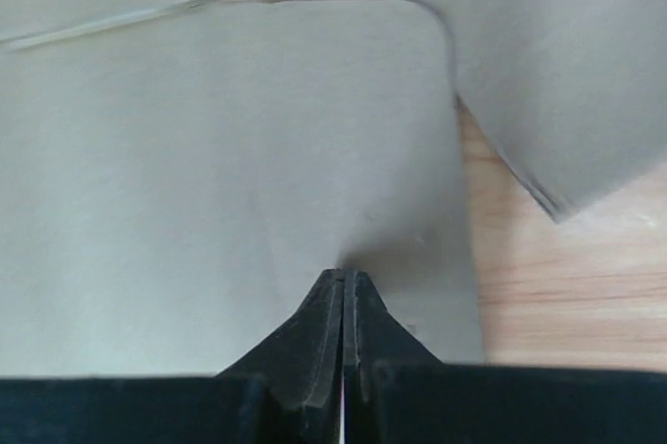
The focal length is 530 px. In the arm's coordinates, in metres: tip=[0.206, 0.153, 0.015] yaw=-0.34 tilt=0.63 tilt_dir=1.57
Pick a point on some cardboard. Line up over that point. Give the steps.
Cardboard: at (617, 52)
Where the gripper would land: (327, 280)
Offset right in the image ≈ 0.068 m
Offset up in the image ≈ 0.061 m
Image right, in the arm's axes = (cos(yaw), sin(yaw)) = (cos(-0.34), sin(-0.34)) = (0.943, -0.333)
Image up, in the arm's axes = (-sin(yaw), cos(yaw)) = (0.333, 0.943)
Move = offset right × image right + offset up × image up = 0.068 × (0.943, -0.333) + 0.061 × (0.333, 0.943) = (0.084, 0.035) m
New position = tip + move = (0.206, 0.153) + (0.084, 0.035) = (0.290, 0.188) m
Length of the move = √(0.084² + 0.035²) = 0.091 m
Already lined up (within 0.02 m)? 0.091 ≥ 0.02, so no
